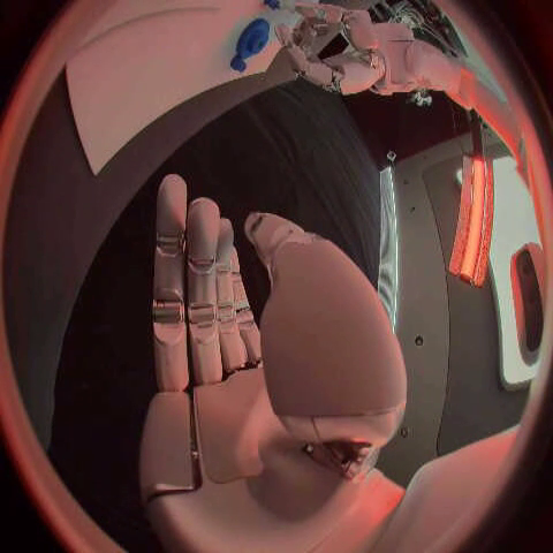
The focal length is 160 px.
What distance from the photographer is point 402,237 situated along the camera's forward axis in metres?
1.687

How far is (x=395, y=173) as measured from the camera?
80.06 inches

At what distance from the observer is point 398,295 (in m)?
1.521

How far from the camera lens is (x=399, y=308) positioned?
1.457m

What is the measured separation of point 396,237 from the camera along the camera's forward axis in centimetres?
176.3
